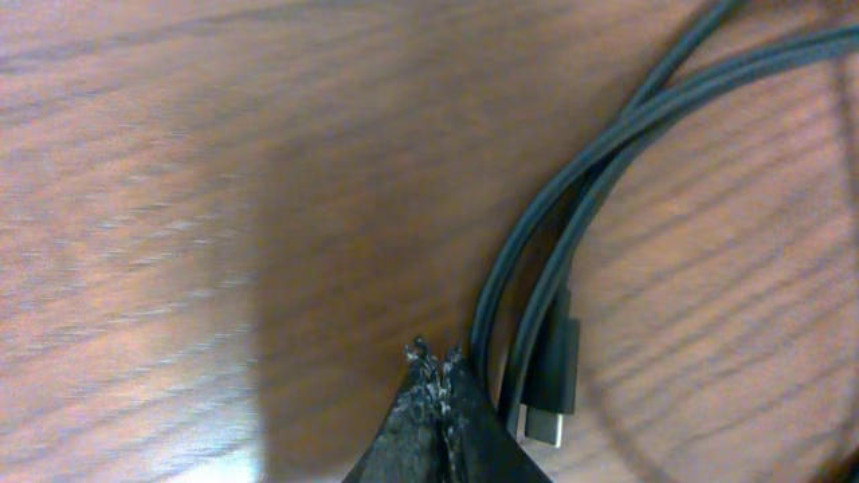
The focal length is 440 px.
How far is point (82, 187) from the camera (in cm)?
9.3
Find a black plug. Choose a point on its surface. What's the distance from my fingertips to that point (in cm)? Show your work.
Where the fingertips would meet: at (424, 399), depth ≈ 9.5 cm
Black plug: at (550, 381), depth ≈ 10.0 cm
Ahead = object depth − fingertip depth = 10.0 − 9.5 = 0.5 cm
Right of the fingertips ≈ 2.9 cm
Down from the fingertips ≈ -0.2 cm
Distance = √(ahead² + right² + down²) = √(0.5² + 2.9² + (-0.2)²) = 2.9 cm
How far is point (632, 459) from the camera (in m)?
0.108
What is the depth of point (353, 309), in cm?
10.0
